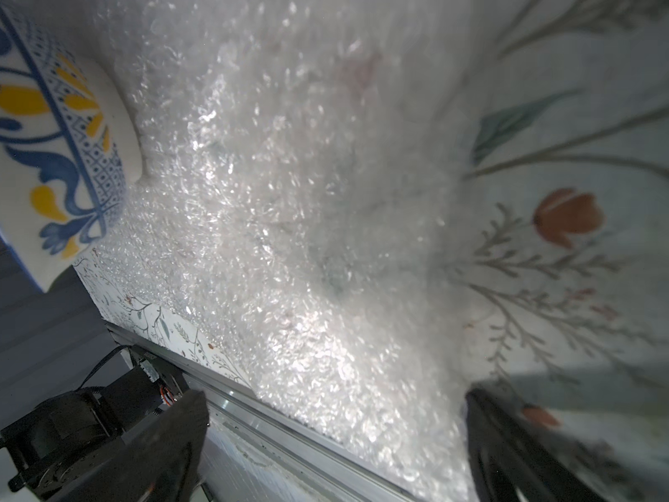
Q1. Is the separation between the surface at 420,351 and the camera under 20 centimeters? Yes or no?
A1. Yes

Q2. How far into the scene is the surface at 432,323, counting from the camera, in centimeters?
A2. 9 centimeters

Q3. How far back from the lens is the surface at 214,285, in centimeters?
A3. 18 centimeters

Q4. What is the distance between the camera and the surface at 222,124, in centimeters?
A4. 11 centimeters

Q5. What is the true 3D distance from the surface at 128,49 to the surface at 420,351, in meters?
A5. 0.18 meters

